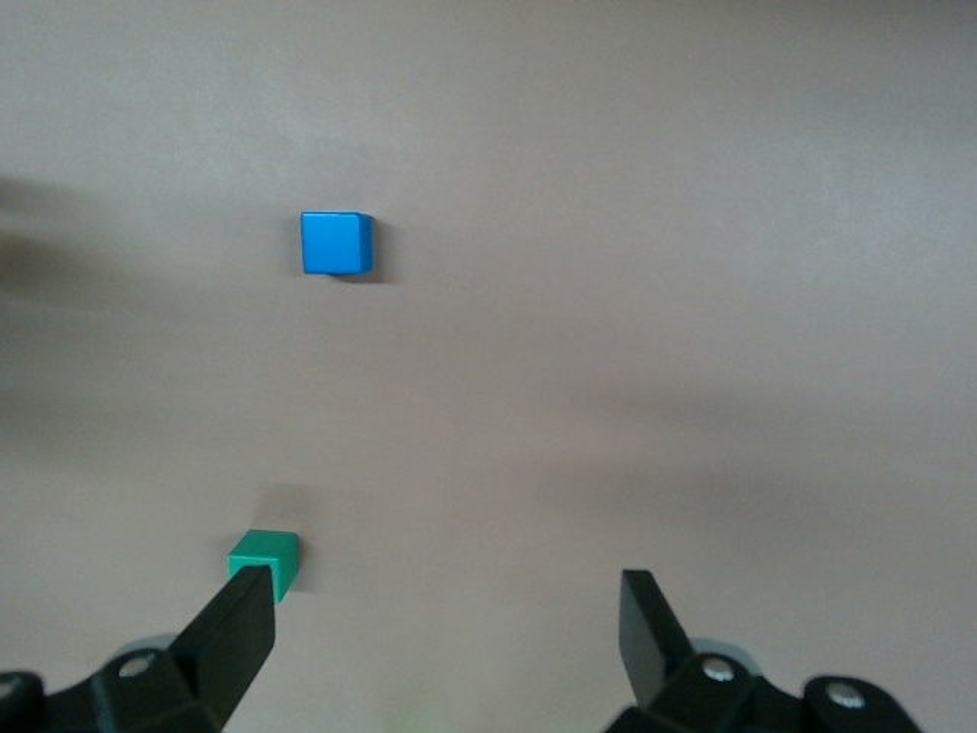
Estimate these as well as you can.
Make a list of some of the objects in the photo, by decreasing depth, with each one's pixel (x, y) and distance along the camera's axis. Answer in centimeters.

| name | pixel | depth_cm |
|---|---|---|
| green cube | [277, 550] | 56.5 |
| blue cube | [333, 243] | 48.2 |

